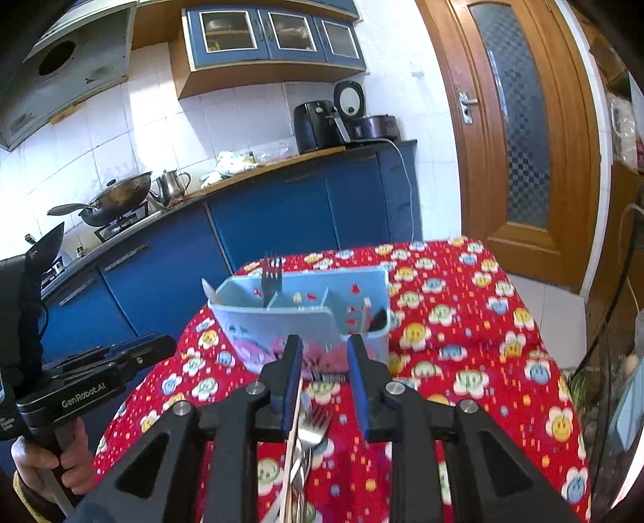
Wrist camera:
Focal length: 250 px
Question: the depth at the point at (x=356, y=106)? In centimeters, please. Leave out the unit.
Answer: 128.8

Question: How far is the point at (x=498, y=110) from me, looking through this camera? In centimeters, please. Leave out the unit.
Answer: 77.0

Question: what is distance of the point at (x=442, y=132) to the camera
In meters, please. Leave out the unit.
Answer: 1.103

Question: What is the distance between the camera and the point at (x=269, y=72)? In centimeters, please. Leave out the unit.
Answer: 90.0

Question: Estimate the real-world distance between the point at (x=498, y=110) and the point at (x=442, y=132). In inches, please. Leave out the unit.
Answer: 15.3

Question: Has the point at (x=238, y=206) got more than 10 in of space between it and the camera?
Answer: Yes.

